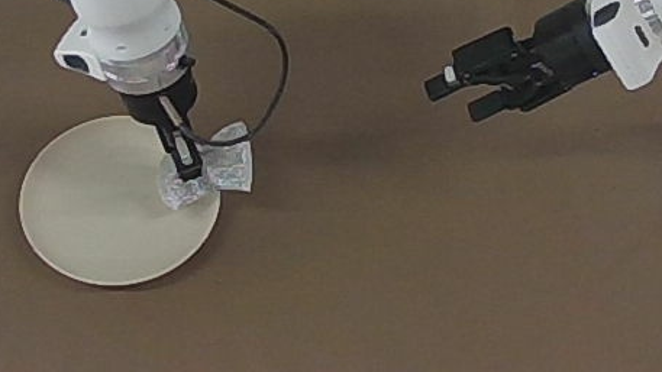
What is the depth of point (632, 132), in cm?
110.3
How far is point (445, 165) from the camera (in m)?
1.075
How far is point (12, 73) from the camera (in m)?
1.145
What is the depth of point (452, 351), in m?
0.936
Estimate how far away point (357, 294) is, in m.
0.971
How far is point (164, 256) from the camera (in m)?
0.986
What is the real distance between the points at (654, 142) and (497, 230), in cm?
24.9
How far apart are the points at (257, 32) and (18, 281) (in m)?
0.457
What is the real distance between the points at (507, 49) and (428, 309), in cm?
30.9
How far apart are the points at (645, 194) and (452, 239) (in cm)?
24.3
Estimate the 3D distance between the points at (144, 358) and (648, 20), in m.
0.579
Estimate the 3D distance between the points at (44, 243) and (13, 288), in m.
0.058
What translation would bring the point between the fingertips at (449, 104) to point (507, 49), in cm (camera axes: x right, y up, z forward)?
2.9, 4.4, -10.4
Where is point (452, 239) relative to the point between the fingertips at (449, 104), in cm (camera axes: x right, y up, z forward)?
2.8, -14.8, 10.6
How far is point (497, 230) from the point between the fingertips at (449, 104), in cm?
19.6
